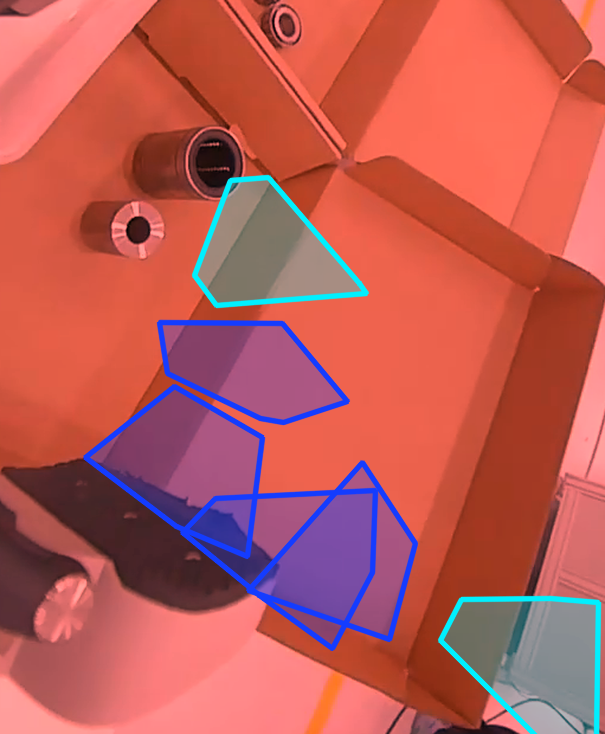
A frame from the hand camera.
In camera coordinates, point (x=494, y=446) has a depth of 447 mm.
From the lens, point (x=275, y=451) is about 413 mm away.
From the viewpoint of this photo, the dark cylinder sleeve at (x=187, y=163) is 346 mm away.
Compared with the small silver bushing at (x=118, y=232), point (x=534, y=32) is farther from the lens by 234 mm.
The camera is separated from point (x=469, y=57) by 533 mm.
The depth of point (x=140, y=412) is 434 mm.
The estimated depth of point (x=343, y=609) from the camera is 418 mm.
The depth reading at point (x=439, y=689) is 398 mm.
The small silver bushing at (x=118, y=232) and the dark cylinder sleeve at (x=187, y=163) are 62 mm apart.
